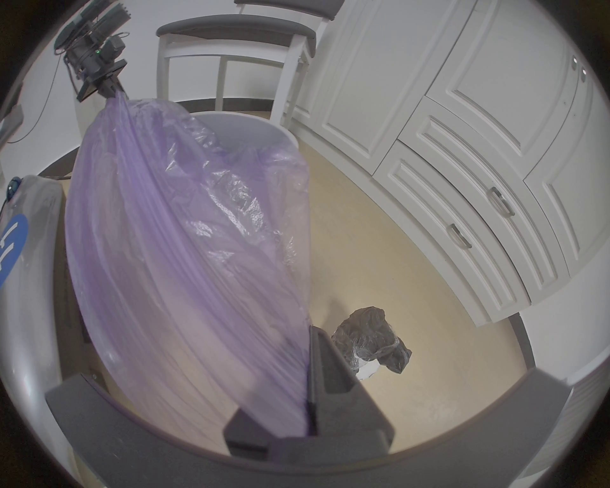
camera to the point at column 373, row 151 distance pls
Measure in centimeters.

about 57.0 cm

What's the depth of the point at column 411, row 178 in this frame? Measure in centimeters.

about 50.4 cm

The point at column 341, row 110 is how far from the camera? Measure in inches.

about 23.0 in

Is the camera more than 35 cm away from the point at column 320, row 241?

yes

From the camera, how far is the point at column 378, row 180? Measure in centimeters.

about 60.8 cm

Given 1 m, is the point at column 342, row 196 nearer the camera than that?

yes

